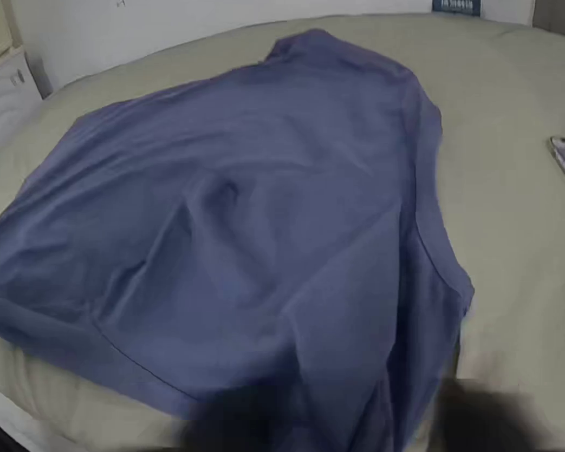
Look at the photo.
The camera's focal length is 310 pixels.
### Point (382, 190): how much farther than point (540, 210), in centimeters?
My estimate is 7.9 cm.

